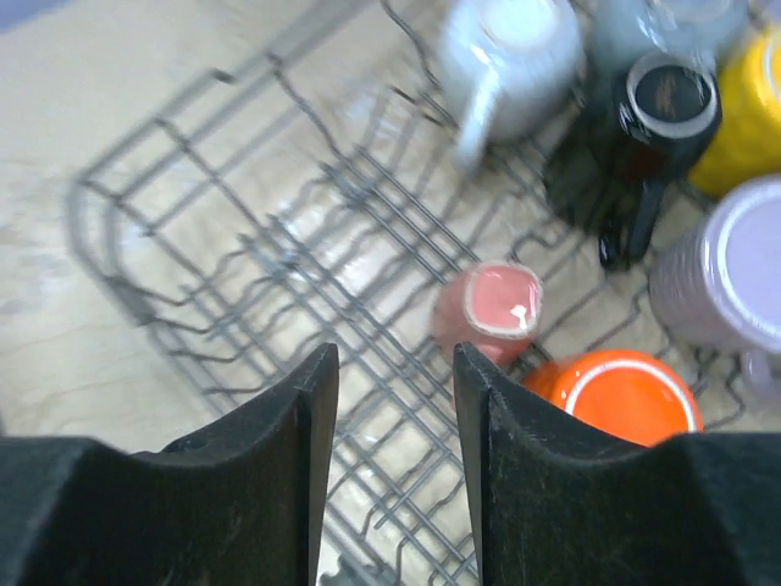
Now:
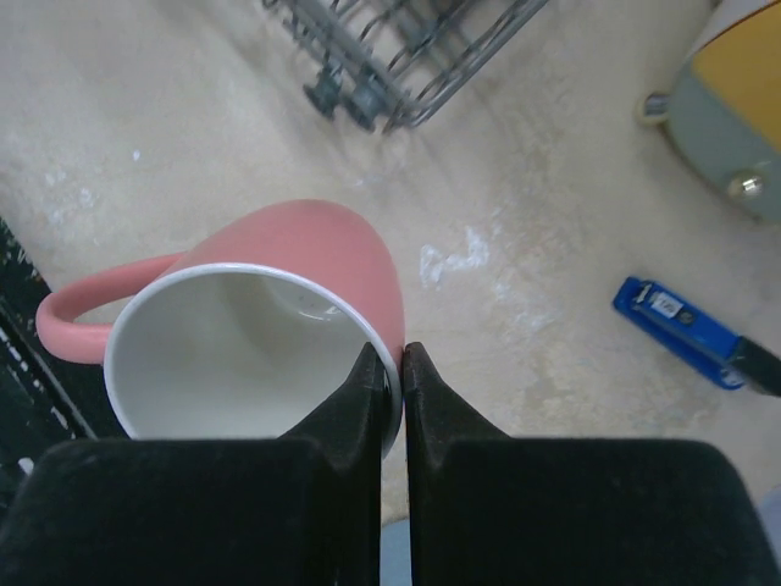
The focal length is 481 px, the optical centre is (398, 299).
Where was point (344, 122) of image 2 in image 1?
out of view
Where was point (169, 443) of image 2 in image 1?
on the gripper
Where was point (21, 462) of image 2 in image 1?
out of view
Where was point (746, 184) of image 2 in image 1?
out of view
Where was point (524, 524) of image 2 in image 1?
on the gripper
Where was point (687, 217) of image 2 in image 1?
out of view
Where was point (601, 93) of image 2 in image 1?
out of view
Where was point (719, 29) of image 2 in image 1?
out of view
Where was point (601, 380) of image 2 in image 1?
out of view
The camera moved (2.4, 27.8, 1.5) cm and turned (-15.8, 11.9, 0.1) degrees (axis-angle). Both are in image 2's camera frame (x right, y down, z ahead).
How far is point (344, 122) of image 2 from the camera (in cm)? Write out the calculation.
In image 1: out of view, so can't triangulate
Depth ≈ 35.6 cm
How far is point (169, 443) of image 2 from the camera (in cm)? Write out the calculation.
In image 1: it moves with the camera, so can't triangulate
Depth ≈ 3.5 cm
